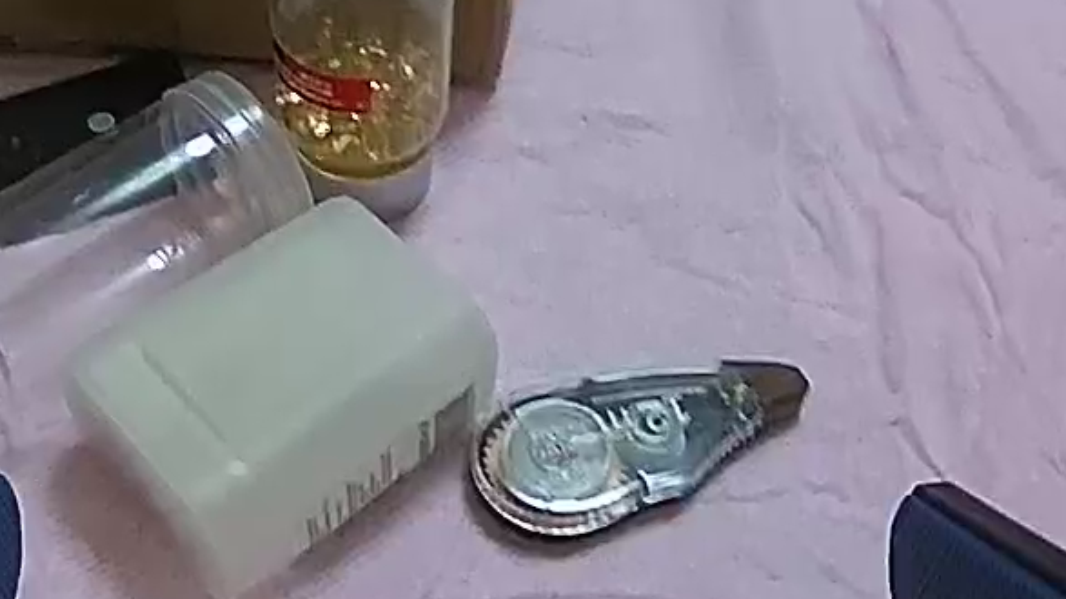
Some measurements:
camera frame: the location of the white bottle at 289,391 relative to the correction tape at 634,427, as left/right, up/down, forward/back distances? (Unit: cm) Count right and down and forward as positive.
[-7.8, -1.4, -3.3]
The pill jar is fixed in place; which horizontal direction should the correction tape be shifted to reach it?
left
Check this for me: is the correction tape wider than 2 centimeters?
Yes
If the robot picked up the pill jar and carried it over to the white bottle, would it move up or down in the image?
down
